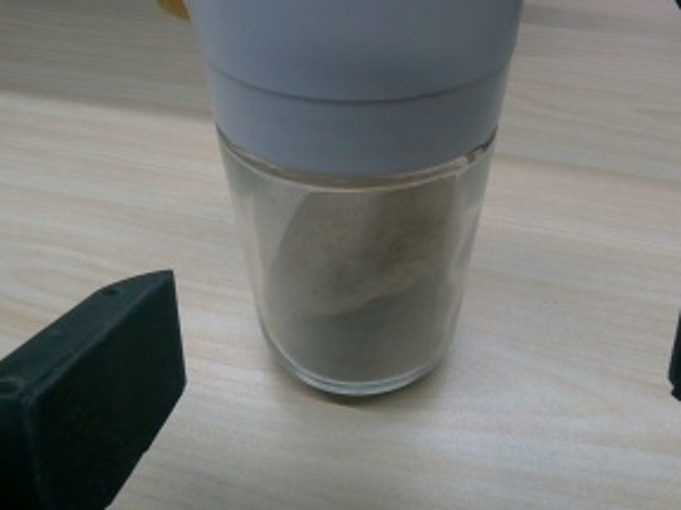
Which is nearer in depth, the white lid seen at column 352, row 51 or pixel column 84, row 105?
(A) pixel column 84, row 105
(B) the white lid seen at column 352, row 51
B
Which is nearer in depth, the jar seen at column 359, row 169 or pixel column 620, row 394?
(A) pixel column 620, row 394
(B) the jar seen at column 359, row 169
B
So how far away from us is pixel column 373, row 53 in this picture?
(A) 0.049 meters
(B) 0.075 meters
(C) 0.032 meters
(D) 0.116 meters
B
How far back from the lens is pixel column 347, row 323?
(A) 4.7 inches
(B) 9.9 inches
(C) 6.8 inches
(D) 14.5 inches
A
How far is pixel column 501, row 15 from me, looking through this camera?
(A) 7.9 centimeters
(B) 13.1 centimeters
A
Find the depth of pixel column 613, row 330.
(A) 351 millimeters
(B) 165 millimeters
B
